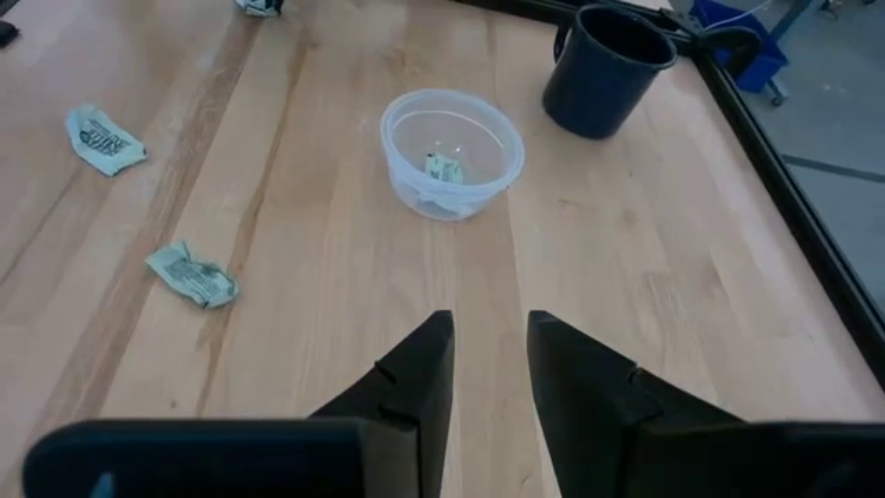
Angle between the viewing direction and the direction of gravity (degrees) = 38
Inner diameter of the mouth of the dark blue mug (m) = 0.079
